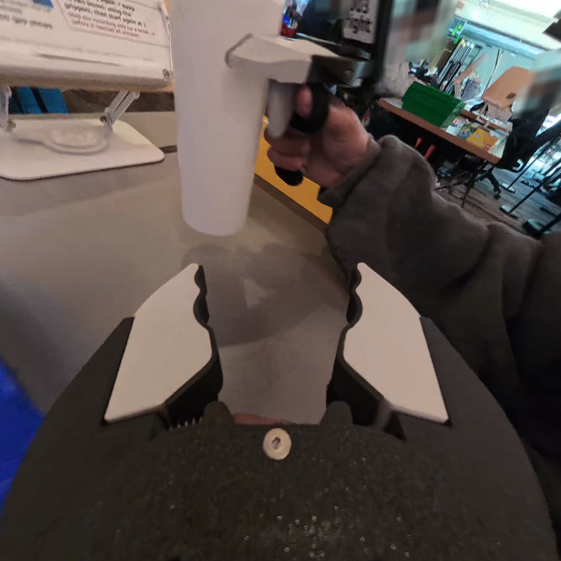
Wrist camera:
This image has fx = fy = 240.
Compute the norm of the vector from the grey table seen at (91, 242) to the yellow bin seen at (307, 197).

33.5 cm

At what distance from the camera does the yellow bin seen at (307, 197) appear?

43.7 cm

Please identify which of the spot at pixel (530, 223) and the grey table seen at (91, 242) is nearest the camera.

the grey table seen at (91, 242)

Which object, the spot at pixel (449, 172) or the spot at pixel (306, 181), has more distance to the camera?

the spot at pixel (449, 172)

how far away is the spot at pixel (465, 344) from the camera in this shot

28.3 cm

